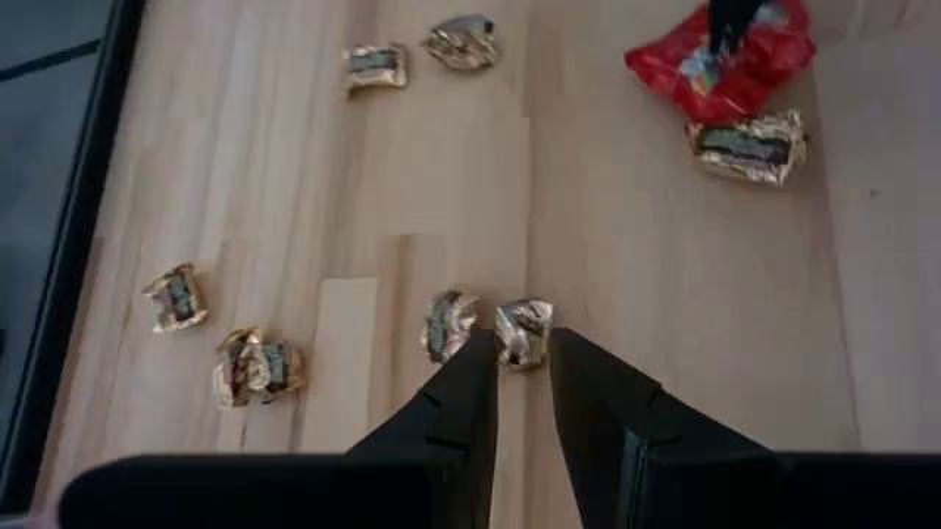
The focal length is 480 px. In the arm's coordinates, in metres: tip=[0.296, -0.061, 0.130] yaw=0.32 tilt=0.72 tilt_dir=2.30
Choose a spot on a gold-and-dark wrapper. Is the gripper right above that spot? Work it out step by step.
Gold-and-dark wrapper: at (753, 152)
Spot straight below the gripper: (587, 386)
Gap right in the image ≈ 0.084 m
Gap up in the image ≈ 0.101 m
Image right, in the arm's axes = (cos(yaw), sin(yaw)) = (cos(0.32), sin(0.32)) = (0.949, 0.315)
Image up, in the arm's axes = (-sin(yaw), cos(yaw)) = (-0.315, 0.949)
Move = gap right × image right + gap up × image up = 0.084 × (0.949, 0.315) + 0.101 × (-0.315, 0.949) = (0.048, 0.122) m
Goal = tip + move = (0.296, -0.061) + (0.048, 0.122) = (0.344, 0.061) m
Length of the move = √(0.048² + 0.122²) = 0.131 m
Lined up (within 0.02 m)? 0.131 ≥ 0.02, so no
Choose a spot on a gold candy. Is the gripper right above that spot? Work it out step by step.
Gold candy: at (171, 291)
Spot straight below the gripper: (587, 386)
Gap right in the image ≈ -0.275 m
Gap up in the image ≈ 0.067 m
Image right, in the arm's axes = (cos(yaw), sin(yaw)) = (cos(0.32), sin(0.32)) = (0.949, 0.315)
Image up, in the arm's axes = (-sin(yaw), cos(yaw)) = (-0.315, 0.949)
Move = gap right × image right + gap up × image up = -0.275 × (0.949, 0.315) + 0.067 × (-0.315, 0.949) = (-0.282, -0.023) m
Goal = tip + move = (0.296, -0.061) + (-0.282, -0.023) = (0.014, -0.084) m
Length of the move = √((-0.282)² + (-0.023)²) = 0.283 m
Lined up (within 0.02 m)? 0.283 ≥ 0.02, so no
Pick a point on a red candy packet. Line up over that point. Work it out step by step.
Red candy packet: at (721, 88)
Spot straight below the gripper: (587, 386)
Gap right in the image ≈ 0.074 m
Gap up in the image ≈ 0.131 m
Image right, in the arm's axes = (cos(yaw), sin(yaw)) = (cos(0.32), sin(0.32)) = (0.949, 0.315)
Image up, in the arm's axes = (-sin(yaw), cos(yaw)) = (-0.315, 0.949)
Move = gap right × image right + gap up × image up = 0.074 × (0.949, 0.315) + 0.131 × (-0.315, 0.949) = (0.029, 0.148) m
Goal = tip + move = (0.296, -0.061) + (0.029, 0.148) = (0.325, 0.087) m
Length of the move = √(0.029² + 0.148²) = 0.151 m
Lined up to begin with (within 0.02 m)? 0.151 ≥ 0.02, so no
